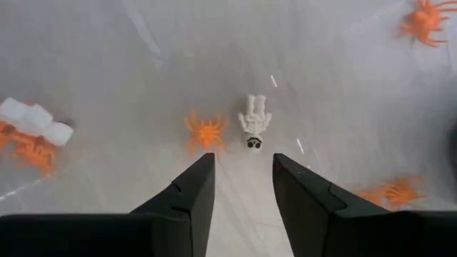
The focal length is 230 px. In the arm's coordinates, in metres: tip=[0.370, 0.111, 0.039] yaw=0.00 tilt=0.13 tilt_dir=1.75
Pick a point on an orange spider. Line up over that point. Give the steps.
Orange spider: at (205, 135)
Where the gripper would land: (245, 146)
Gap right in the picture ≈ -0.025 m
Gap up in the picture ≈ 0.004 m
Picture right, in the arm's axes = (cos(yaw), sin(yaw)) = (cos(0.00), sin(0.00)) = (1.000, 0.000)
Picture up, in the arm's axes = (-sin(yaw), cos(yaw)) = (0.000, 1.000)
Move = gap right · picture right + gap up · picture up = -0.025 · (1.000, 0.000) + 0.004 · (0.000, 1.000) = (-0.025, 0.004) m
Goal = tip + move = (0.370, 0.111) + (-0.025, 0.004) = (0.345, 0.115) m
Length of the move = √((-0.025)² + 0.004²) = 0.025 m
Lined up to begin with (within 0.02 m)? 0.025 ≥ 0.02, so no
